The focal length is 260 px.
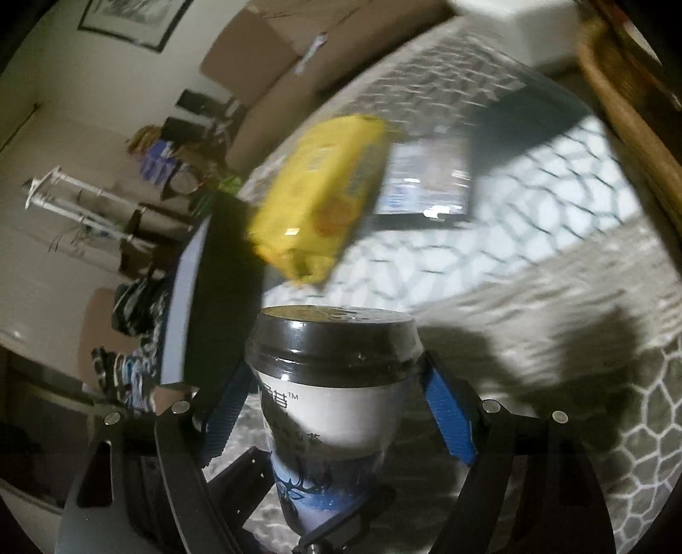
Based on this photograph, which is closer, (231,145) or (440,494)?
(440,494)

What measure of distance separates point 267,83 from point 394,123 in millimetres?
1408

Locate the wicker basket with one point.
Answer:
[631,106]

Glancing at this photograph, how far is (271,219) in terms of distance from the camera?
0.315 metres

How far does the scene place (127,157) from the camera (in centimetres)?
146.7

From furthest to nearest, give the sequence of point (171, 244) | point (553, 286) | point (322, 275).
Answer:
point (171, 244) → point (322, 275) → point (553, 286)

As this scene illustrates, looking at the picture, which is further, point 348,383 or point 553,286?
point 553,286

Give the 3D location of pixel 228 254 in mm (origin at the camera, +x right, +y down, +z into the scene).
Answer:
(-169, -45, 390)

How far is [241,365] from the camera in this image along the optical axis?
0.102 meters

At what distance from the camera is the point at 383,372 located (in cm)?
8.8

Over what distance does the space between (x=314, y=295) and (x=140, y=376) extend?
105.3 centimetres

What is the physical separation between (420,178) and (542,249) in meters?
0.134

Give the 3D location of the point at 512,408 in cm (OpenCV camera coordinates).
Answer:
(11.9, 8.4, 13.1)

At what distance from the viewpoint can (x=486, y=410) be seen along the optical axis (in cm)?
7.1

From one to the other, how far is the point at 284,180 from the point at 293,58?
1.311 m

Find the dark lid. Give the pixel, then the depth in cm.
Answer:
[337, 337], 8.8 cm

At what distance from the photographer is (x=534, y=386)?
4.94 inches

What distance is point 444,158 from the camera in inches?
8.52

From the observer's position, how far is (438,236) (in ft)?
0.713
